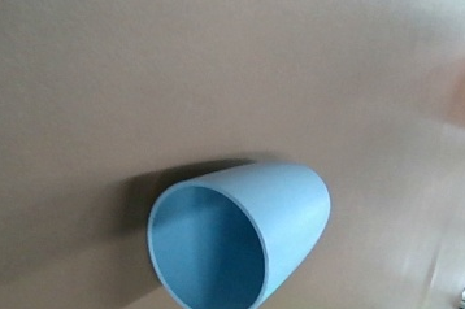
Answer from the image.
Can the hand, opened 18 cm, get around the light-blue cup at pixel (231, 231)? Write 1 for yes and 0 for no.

1

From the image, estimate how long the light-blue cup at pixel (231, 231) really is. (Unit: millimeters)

Around 114 mm

